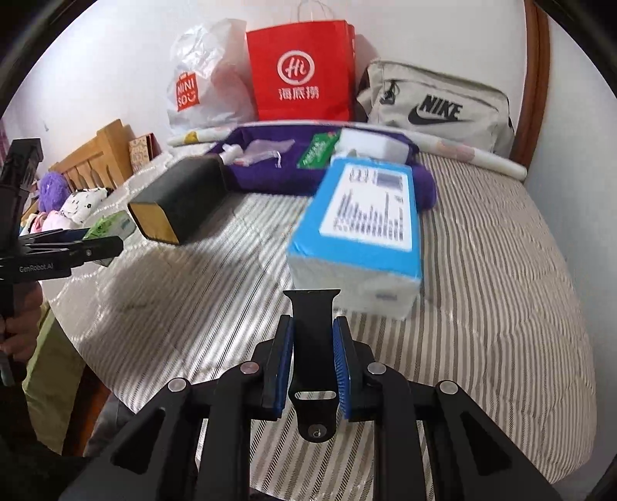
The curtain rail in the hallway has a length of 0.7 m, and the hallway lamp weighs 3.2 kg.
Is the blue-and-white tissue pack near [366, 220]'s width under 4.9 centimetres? nope
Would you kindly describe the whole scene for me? Two black grippers reach over a striped, quilted surface, the nearer one holding a flat black strap-like item. A blue-and-white pack, a dark box and a purple cloth with small packets lie on the surface. Behind them, a white plastic bag, a red shopping bag and a pale Nike bag stand against a white wall.
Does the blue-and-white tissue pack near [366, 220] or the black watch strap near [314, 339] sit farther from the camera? the blue-and-white tissue pack
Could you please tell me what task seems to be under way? Picking up and handling small items
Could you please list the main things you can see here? Grippers, packs, bags, a dark box, purple cloth, striped bedding
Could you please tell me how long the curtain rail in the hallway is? 0.7 m
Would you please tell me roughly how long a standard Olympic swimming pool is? 50 metres
